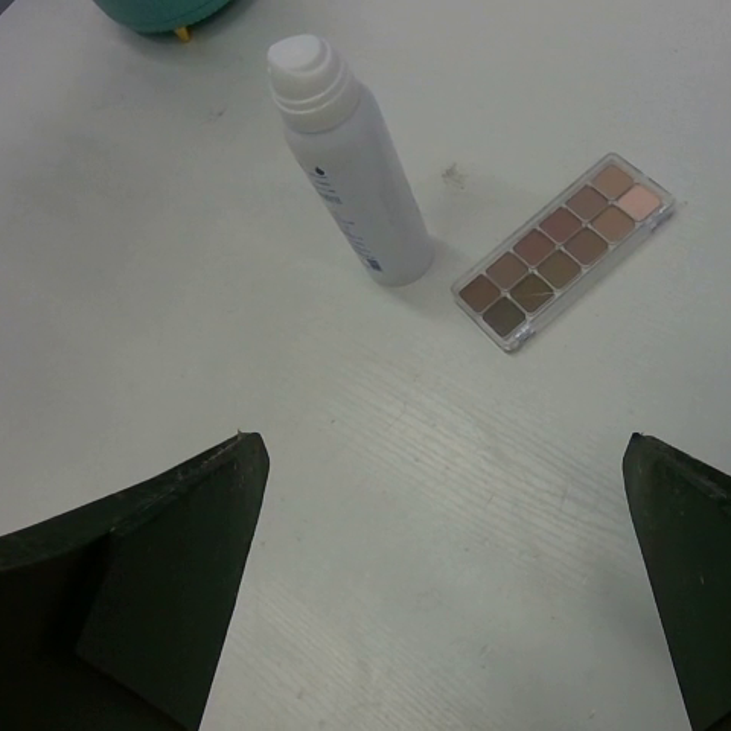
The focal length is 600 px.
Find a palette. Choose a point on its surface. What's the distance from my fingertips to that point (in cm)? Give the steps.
Where the fingertips would meet: pixel (441, 447), depth ≈ 14.9 cm
Palette: pixel (549, 262), depth ≈ 34.1 cm
Ahead = object depth - fingertip depth = 34.1 - 14.9 = 19.2 cm
Right of the fingertips ≈ 6.1 cm
Down from the fingertips ≈ -7.8 cm
Straight-line distance = sqrt(ahead^2 + right^2 + down^2) = sqrt(19.2^2 + 6.1^2 + (-7.8)^2) = 21.6 cm
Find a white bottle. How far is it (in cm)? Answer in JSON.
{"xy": [335, 133], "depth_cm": 24.5}
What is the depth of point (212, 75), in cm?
45.6
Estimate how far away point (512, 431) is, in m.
0.315
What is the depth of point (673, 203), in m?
0.342
